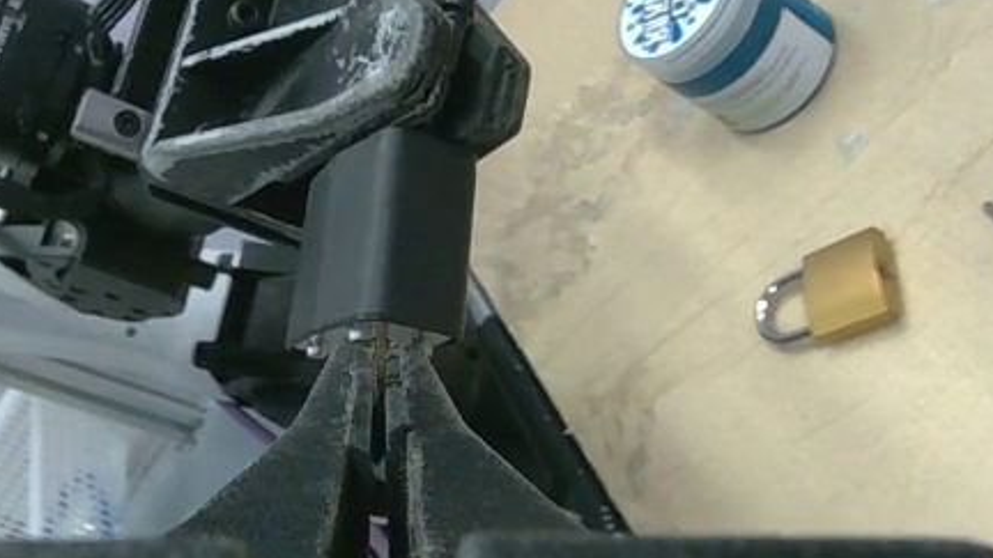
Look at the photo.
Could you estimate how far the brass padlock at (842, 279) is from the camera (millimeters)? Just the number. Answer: 371
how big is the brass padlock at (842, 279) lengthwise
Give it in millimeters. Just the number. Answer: 59
